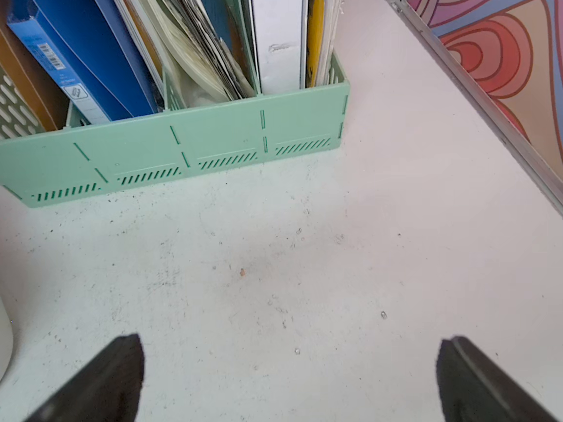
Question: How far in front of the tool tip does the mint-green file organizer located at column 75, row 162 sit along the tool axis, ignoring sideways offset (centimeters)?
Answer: 20.5 cm.

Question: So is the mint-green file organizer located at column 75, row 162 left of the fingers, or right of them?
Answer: Left.

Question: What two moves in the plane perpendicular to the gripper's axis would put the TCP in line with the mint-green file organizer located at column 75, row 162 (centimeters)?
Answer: Left 20.2 cm, then down 4.0 cm.

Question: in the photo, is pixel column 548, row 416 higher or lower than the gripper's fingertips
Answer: Lower.

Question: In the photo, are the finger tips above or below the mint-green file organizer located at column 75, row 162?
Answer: Below.

